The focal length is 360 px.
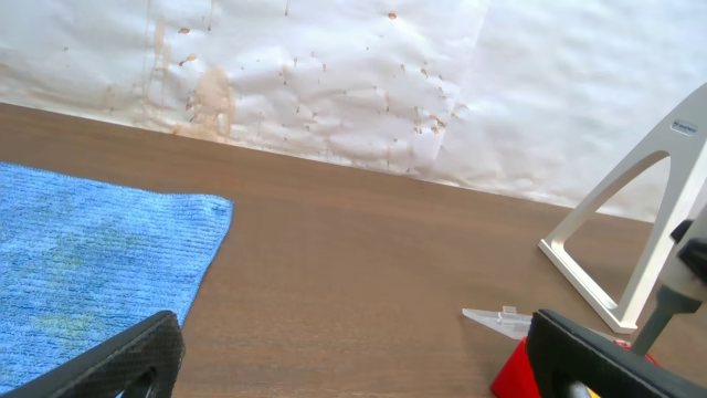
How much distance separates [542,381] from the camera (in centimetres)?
8.4

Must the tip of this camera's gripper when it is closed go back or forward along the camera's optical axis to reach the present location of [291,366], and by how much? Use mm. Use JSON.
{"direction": "forward", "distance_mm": 178}

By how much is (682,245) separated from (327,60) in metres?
0.475

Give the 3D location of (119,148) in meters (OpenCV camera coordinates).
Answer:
(-0.312, -0.071, 0.491)

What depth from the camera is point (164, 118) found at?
560 mm

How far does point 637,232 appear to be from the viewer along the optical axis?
69.8 cm

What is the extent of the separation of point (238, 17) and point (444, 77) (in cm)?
33.0

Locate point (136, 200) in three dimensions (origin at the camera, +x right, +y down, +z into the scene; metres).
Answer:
(-0.232, 0.000, 0.394)

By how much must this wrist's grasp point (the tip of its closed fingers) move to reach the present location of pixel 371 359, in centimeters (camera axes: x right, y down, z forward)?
(2.1, 9.8, 20.3)

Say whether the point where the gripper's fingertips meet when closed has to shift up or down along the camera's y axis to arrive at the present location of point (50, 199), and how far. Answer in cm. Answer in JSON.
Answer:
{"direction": "up", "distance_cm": 3.7}

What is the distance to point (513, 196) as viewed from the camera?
707 mm

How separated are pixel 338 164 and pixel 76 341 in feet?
1.468

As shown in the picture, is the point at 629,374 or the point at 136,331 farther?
the point at 136,331

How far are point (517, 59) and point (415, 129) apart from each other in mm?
198

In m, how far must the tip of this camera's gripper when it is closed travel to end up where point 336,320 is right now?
0.241

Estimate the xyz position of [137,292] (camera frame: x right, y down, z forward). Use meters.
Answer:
(-0.172, 0.076, 0.293)

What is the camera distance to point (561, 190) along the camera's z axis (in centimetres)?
71.8

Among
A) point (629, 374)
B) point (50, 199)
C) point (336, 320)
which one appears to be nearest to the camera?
point (629, 374)

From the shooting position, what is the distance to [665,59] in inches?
24.54

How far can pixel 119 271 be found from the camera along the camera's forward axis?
30.7cm

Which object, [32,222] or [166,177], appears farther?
[166,177]

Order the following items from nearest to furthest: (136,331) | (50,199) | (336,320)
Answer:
1. (136,331)
2. (336,320)
3. (50,199)

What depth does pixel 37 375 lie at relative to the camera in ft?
0.731

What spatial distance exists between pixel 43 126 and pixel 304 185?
14.40 inches

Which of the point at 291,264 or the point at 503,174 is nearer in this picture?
the point at 291,264

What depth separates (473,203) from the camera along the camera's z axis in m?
0.626

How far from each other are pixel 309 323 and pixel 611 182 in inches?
16.03
